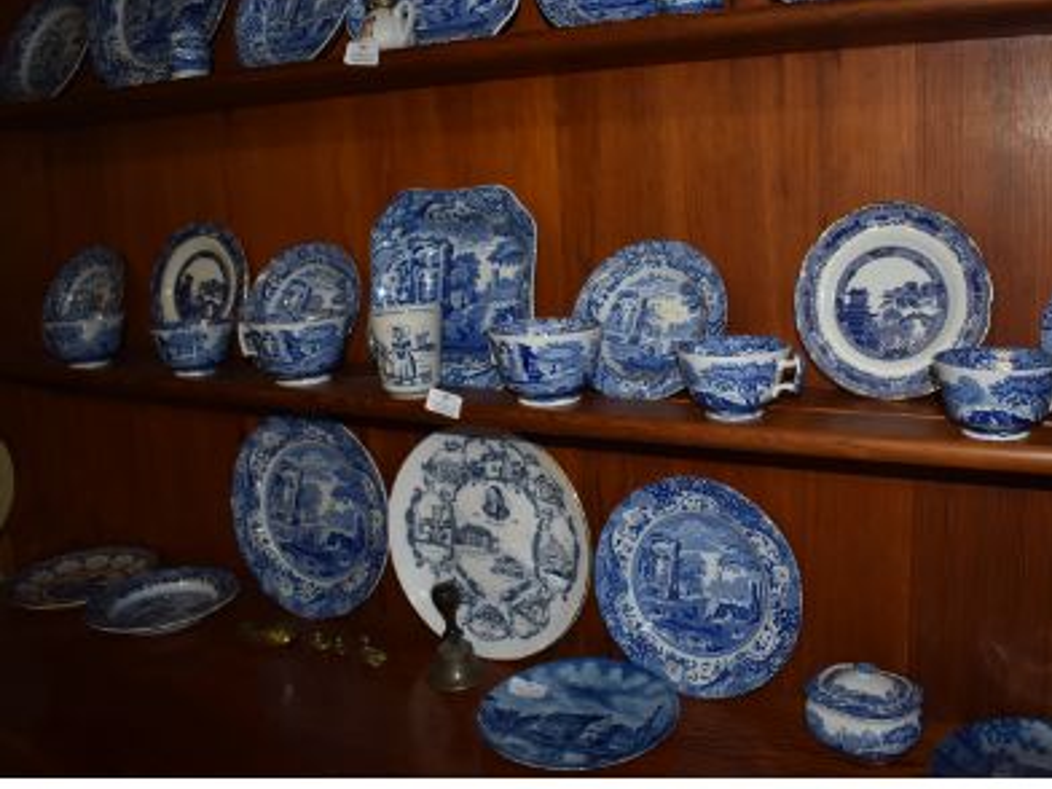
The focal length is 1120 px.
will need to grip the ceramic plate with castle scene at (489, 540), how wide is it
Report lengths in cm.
21.6 centimetres
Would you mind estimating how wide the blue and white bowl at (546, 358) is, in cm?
9.3 centimetres
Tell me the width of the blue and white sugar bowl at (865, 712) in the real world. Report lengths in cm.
10.6 centimetres
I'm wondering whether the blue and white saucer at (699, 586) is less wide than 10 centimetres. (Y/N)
N
